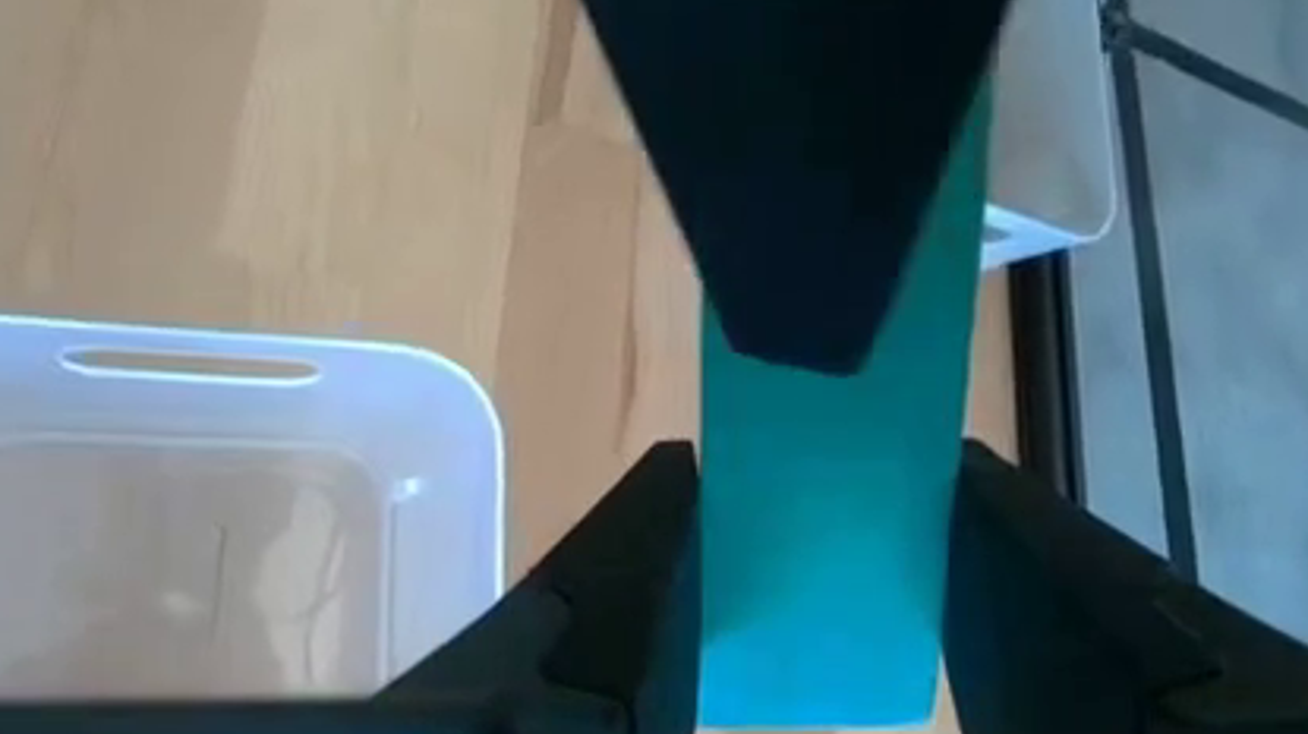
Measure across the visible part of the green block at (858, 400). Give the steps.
Actual size: about 2.5 cm
Endpoints: (701, 389), (962, 408)
Size in pixels = sqrt((962 - 701)^2 + (408 - 389)^2) = 262 px
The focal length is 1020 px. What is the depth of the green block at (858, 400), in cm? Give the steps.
Depth = focal length * actual size / size in pixels = 1020 * 2.5 / 262 = 9.7 cm
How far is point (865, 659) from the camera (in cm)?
10.5
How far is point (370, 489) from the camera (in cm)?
31.5
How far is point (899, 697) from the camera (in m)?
0.106
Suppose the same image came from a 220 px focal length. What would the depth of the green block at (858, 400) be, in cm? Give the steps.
Depth = focal length * actual size / size in pixels = 220 * 2.5 / 262 = 2.1 cm
